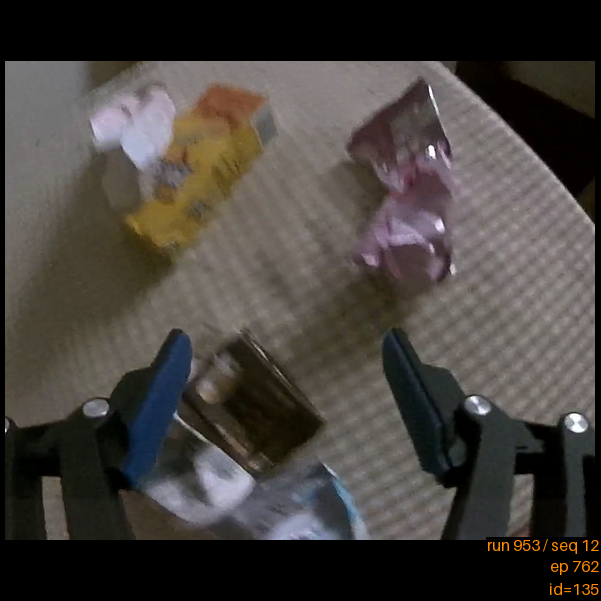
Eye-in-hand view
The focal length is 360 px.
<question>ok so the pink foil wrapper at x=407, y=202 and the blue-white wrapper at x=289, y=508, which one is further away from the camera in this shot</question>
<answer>the pink foil wrapper</answer>
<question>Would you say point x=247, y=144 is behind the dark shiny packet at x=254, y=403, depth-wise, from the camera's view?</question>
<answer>yes</answer>
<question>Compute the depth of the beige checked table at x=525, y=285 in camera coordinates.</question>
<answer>199 millimetres</answer>
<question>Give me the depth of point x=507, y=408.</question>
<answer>182 millimetres</answer>
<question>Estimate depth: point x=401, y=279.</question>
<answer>182 millimetres</answer>
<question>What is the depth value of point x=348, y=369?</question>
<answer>204 millimetres</answer>
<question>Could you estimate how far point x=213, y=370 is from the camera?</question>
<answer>190 millimetres</answer>
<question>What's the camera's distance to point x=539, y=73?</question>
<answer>340 millimetres</answer>
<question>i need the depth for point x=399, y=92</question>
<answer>255 millimetres</answer>
